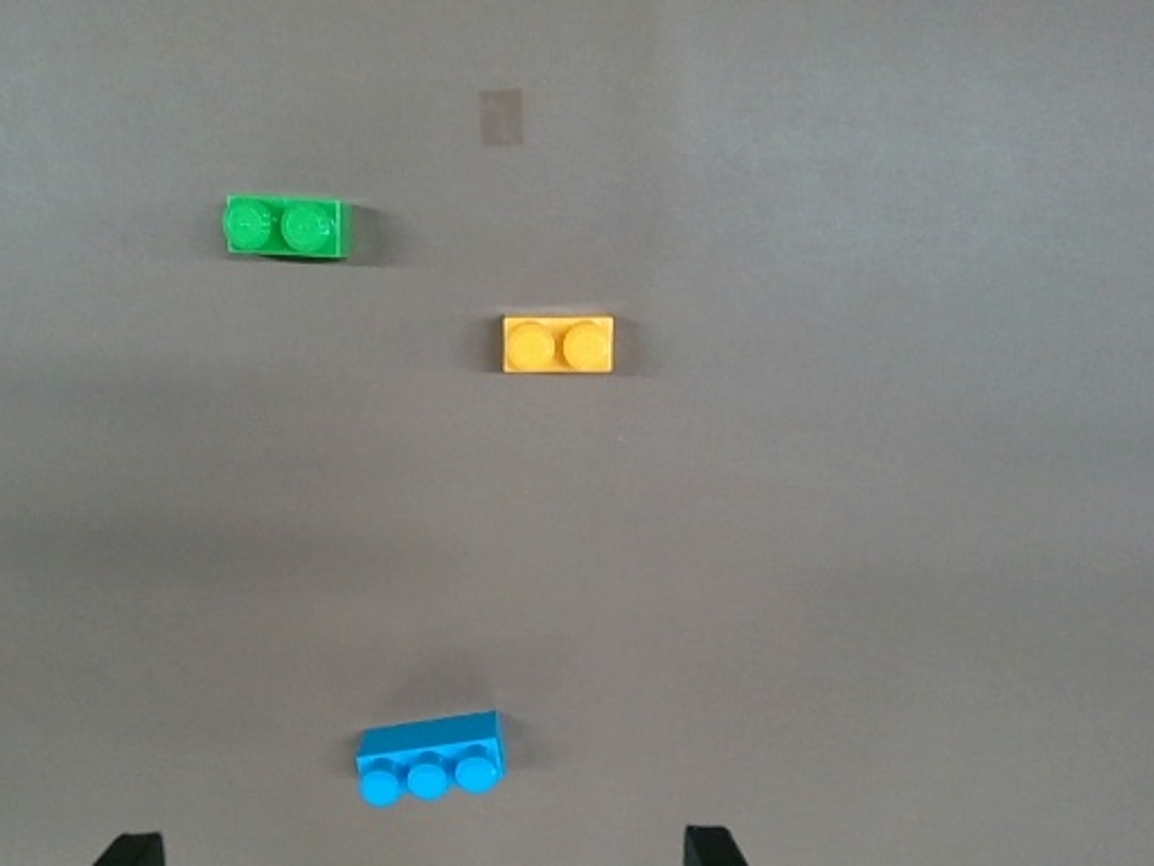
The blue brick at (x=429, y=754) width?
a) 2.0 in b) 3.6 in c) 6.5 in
a
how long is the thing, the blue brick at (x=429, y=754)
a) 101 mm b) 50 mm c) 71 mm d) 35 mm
a
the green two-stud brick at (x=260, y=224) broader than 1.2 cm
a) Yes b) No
a
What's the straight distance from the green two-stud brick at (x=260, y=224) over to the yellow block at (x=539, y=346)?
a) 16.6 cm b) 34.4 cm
a
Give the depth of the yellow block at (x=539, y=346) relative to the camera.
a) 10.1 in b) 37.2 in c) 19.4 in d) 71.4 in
c
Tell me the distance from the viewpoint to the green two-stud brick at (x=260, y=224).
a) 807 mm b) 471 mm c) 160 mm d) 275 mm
b
